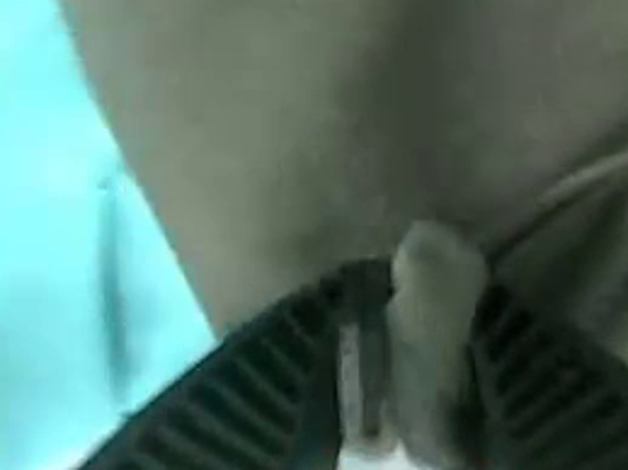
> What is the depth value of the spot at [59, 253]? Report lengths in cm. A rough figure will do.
17cm
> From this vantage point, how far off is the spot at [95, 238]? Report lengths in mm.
175mm
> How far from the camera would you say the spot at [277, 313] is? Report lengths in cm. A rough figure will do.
12cm
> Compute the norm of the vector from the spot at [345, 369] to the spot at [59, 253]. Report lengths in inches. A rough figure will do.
3in
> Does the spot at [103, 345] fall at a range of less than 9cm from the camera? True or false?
False
